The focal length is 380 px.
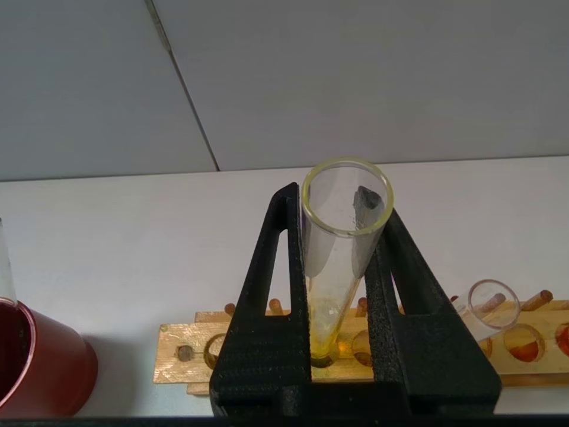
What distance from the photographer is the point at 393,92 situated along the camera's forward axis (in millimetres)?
322

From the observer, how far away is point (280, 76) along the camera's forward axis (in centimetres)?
30.8

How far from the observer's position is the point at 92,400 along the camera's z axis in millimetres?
315

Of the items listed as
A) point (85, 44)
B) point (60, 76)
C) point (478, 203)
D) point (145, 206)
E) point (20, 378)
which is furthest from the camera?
point (145, 206)

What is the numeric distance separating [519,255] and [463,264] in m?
0.053

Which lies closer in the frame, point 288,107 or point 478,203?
point 288,107

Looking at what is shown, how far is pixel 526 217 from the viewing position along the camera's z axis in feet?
1.186

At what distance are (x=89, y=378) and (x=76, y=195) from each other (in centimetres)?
20.7

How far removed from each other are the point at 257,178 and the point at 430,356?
357mm

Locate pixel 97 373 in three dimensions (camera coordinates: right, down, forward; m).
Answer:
(-0.156, 0.134, 0.325)

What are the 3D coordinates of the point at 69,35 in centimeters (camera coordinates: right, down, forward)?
(-15.5, -12.9, 27.9)

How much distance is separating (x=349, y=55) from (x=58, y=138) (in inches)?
11.41

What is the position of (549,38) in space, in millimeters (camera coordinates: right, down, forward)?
(196, -130, 273)

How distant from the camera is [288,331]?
8.0 cm

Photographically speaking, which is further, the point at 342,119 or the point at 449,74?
the point at 342,119

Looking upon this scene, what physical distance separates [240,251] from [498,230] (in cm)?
24.9

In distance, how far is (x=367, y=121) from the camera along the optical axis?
0.354 metres

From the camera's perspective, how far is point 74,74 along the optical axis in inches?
12.20

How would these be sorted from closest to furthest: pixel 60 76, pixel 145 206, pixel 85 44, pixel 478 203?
pixel 85 44 → pixel 60 76 → pixel 478 203 → pixel 145 206

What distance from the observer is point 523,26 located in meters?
0.265

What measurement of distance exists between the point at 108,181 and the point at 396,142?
316mm

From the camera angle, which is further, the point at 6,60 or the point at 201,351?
the point at 6,60

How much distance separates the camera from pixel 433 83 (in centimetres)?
31.2
